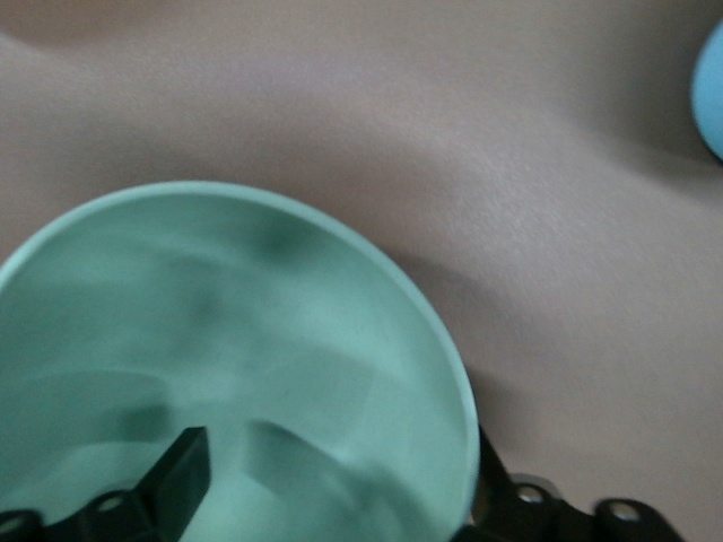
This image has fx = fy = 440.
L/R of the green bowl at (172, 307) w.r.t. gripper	left
